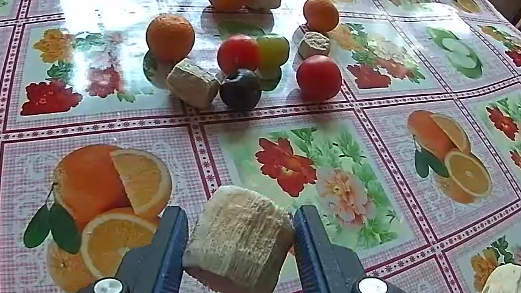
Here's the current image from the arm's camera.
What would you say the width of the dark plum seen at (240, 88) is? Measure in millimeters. 26 millimeters.
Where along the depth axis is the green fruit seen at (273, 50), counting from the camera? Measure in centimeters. 26.9 centimeters.
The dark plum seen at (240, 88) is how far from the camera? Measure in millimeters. 235 millimeters.
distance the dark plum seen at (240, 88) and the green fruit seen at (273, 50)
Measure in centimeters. 5.2 centimeters.
